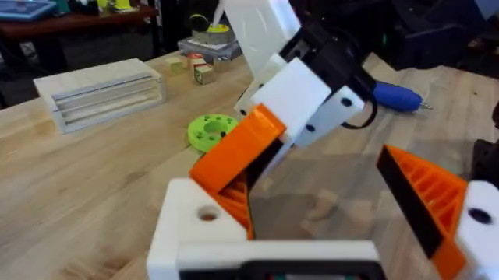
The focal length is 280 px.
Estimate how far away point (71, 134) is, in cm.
45.1
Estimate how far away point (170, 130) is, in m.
0.478
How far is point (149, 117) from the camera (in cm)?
50.4
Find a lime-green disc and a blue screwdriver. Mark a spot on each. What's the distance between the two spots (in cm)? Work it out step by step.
Lime-green disc: at (207, 127), depth ≈ 47.0 cm
Blue screwdriver: at (395, 96), depth ≈ 56.0 cm
Offset across the image ≈ 36.6 cm
Depth offset = 56.0 - 47.0 = 9.0 cm
Distance = √(offset across the image² + depth offset²) = √(36.6² + 9.0²) = 37.7 cm
